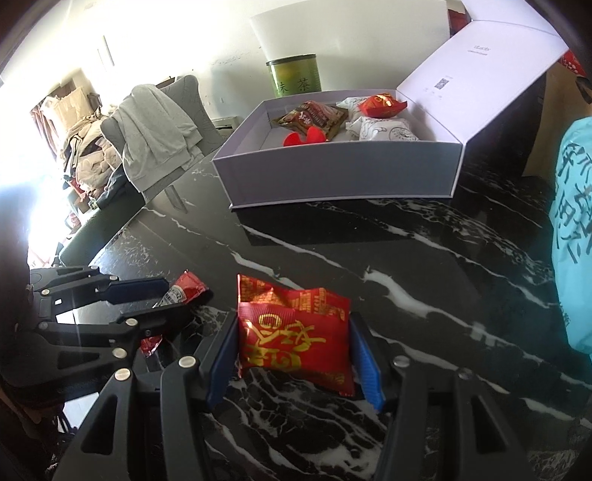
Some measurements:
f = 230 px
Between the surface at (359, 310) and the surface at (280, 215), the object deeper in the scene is the surface at (280, 215).
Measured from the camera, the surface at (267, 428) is 9.4 cm away.
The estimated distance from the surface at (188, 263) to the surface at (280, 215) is 9.5 cm.
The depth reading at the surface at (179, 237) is 22.1 cm.
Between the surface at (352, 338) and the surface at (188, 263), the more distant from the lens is the surface at (188, 263).
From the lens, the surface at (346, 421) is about 9.1 cm away.
